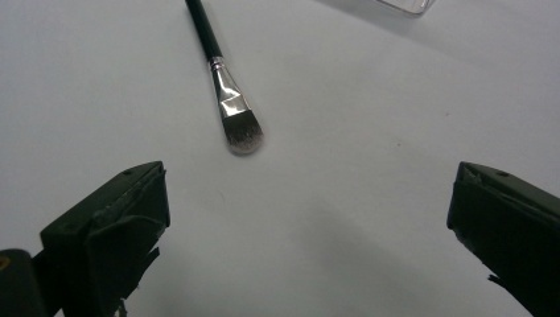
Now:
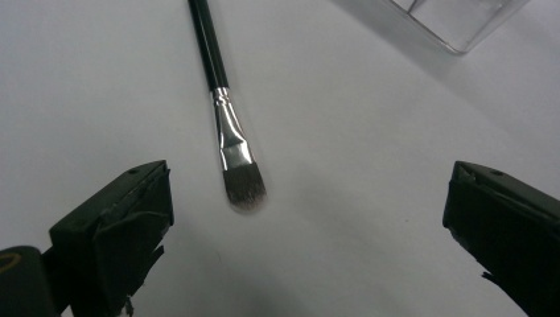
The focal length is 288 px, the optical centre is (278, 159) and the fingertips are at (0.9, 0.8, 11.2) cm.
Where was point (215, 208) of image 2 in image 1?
[216, 154]
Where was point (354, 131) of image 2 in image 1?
[336, 80]
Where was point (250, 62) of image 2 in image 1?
[240, 40]
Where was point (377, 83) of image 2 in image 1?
[350, 44]
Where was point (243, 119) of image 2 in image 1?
[237, 79]
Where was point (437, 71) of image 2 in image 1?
[401, 30]
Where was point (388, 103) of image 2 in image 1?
[363, 57]
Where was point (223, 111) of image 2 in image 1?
[220, 73]
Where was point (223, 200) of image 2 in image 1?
[224, 144]
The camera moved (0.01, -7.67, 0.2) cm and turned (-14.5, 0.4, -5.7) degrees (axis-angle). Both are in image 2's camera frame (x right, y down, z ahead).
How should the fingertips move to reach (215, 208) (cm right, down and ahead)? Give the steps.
In image 1: (216, 154)
Lens distortion: small
With the camera's turn undone = (216, 154) rotated by (14.5, -0.4, 5.7) degrees = (216, 73)
Shift in y = 73 - 208 = -135 px
Pixels from centre = 73 - 159 = -86 px
Depth = (focal length * move down - pixels from centre * move ahead) / shift = (288 * (-7.67) - (-86) * 0.2) / (-135) = (-2208.96 - (-17.2)) / (-135) = -2191.76 / (-135) = 16.2 cm
Right of the camera = (x - centre x) * depth / focal length = (215 - 278) * 16.2 / 288 = -3.5 cm
Down from the camera = (y - centre y) * depth / focal length = (208 - 159) * 16.2 / 288 = 2.8 cm
From the fingertips = (right, down, depth) - fingertips = (-3.5, 2.8, 16.2) - (0.9, 0.8, 11.2) = (-4.4, 2.0, 5.0) cm
Would closing now pinch that exact spot? no
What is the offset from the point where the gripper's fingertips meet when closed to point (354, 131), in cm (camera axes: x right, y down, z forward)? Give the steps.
In image 1: (336, 80)
Lens distortion: small
With the camera's turn undone = (336, 80) rotated by (14.5, -0.4, 5.7) degrees = (352, 1)
Shift in y = 1 - 131 = -130 px
Pixels from centre = 1 - 159 = -158 px
Depth = (focal length * move down - pixels from centre * move ahead) / shift = (288 * (-7.67) - (-158) * 0.2) / (-130) = (-2208.96 - (-31.6)) / (-130) = -2177.36 / (-130) = 16.7 cm
Right of the camera = (x - centre x) * depth / focal length = (354 - 278) * 16.7 / 288 = 4.4 cm
Down from the camera = (y - centre y) * depth / focal length = (131 - 159) * 16.7 / 288 = -1.6 cm
From the fingertips = (right, down, depth) - fingertips = (4.4, -1.6, 16.7) - (0.9, 0.8, 11.2) = (3.5, -2.4, 5.5) cm
Would closing now pinch that exact spot? no
